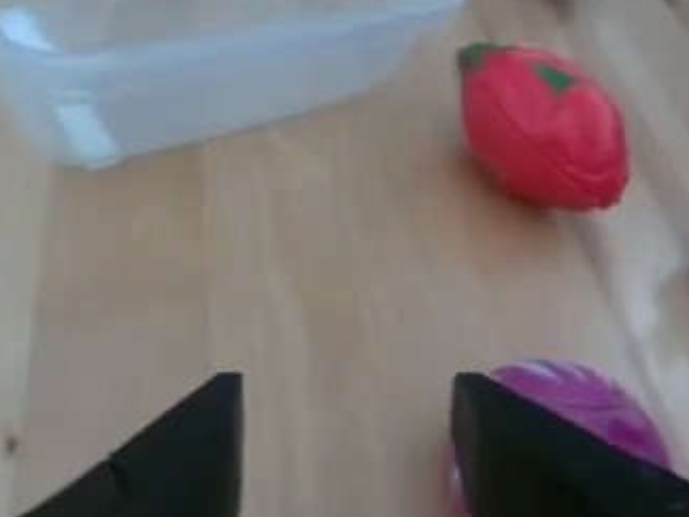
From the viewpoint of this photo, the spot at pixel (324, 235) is 9.1 in away.
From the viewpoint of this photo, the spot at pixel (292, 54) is 8.3 in away.
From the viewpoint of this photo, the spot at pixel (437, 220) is 9.9 in away.
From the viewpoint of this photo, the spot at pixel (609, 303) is 9.9 in away.
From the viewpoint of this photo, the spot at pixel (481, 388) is 3.9 in away.
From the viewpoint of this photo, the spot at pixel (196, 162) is 9.2 in away.
